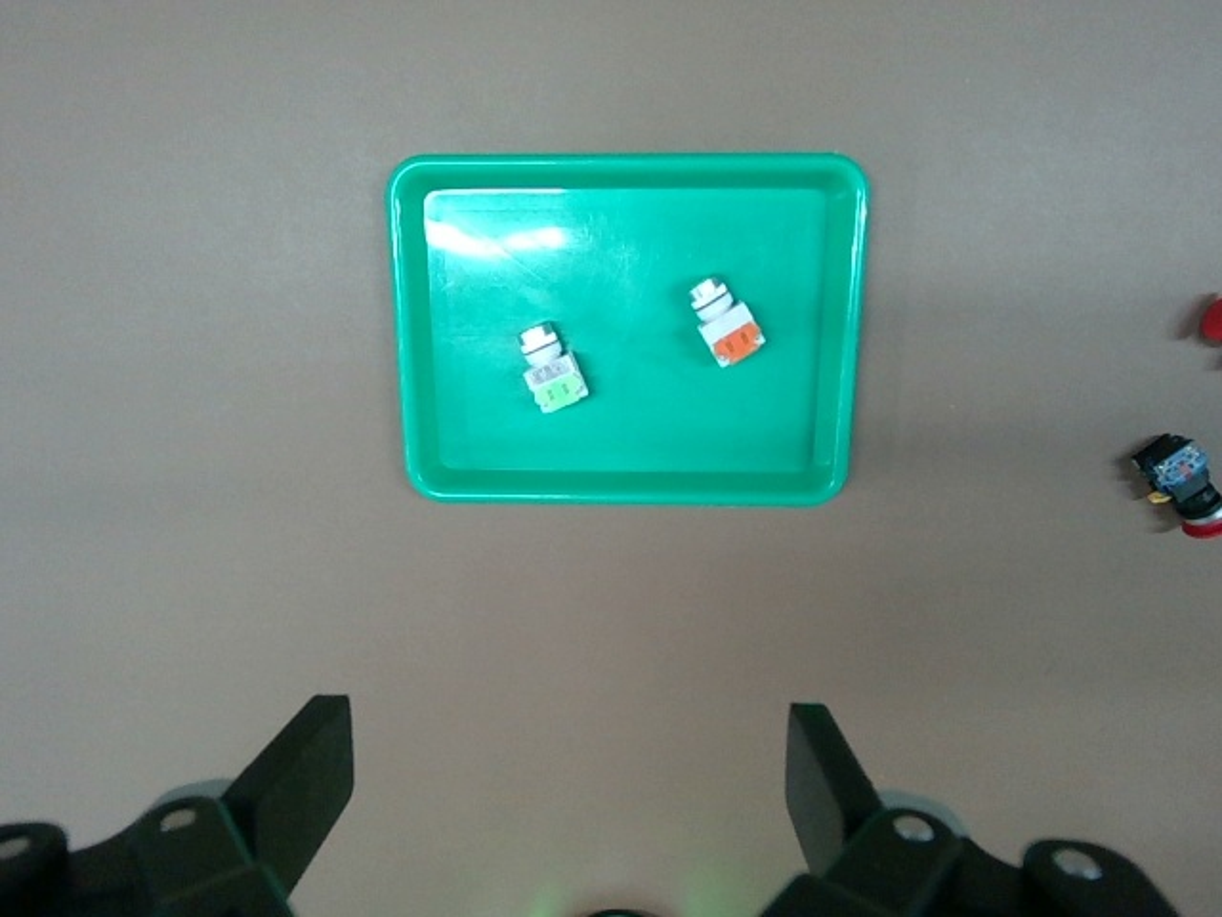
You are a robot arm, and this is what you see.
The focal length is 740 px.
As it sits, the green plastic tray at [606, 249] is 2 cm tall.
